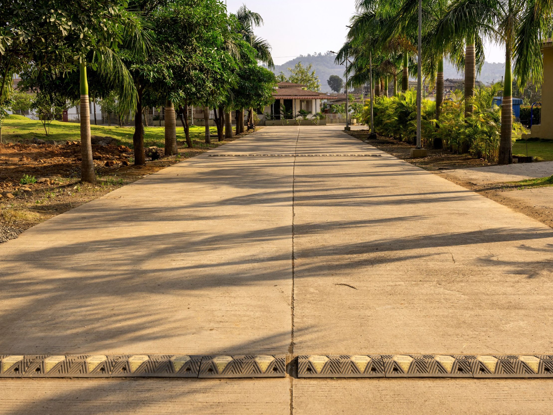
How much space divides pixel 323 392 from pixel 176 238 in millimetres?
4641

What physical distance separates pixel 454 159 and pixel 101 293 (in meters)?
15.6

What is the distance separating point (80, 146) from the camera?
990 inches

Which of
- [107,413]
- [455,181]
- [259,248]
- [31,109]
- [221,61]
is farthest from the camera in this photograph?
[31,109]

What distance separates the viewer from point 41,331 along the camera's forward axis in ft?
15.3

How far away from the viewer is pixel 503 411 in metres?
3.40

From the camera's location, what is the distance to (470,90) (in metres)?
19.6

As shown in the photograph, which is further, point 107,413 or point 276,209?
point 276,209

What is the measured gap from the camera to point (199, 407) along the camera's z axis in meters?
3.52

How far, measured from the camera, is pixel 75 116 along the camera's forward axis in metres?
57.9

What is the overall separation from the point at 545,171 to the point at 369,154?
28.8 feet

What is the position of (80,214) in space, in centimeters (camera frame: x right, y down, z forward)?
(-345, 12, 981)

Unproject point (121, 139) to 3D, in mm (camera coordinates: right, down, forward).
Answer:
(-8341, -3658, 30116)

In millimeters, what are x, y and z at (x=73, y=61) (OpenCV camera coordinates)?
(-3646, -2624, 10075)

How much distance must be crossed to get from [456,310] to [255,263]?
251cm

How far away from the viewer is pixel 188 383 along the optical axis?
381cm

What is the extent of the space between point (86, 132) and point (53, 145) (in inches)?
509

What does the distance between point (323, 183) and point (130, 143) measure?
1870cm

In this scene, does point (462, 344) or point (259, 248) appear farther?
point (259, 248)

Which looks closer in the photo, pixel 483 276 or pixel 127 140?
pixel 483 276

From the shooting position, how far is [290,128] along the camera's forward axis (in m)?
55.9

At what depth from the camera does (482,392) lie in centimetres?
366

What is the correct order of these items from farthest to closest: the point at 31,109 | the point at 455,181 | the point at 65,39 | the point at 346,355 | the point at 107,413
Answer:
the point at 31,109, the point at 455,181, the point at 65,39, the point at 346,355, the point at 107,413
